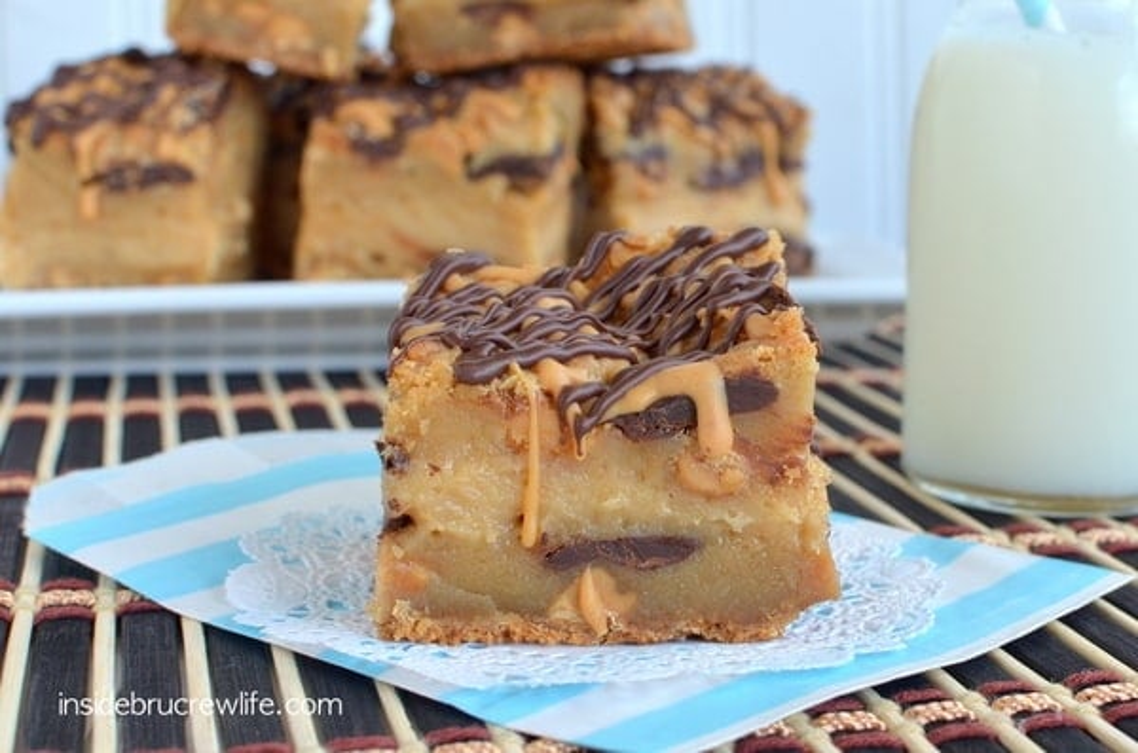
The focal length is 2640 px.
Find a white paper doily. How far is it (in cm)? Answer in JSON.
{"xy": [340, 590], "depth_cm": 39.2}
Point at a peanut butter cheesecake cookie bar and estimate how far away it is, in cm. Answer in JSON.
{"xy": [602, 446], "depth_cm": 37.4}
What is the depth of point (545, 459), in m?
0.374
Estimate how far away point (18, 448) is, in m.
0.496
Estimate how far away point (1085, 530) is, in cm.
44.0
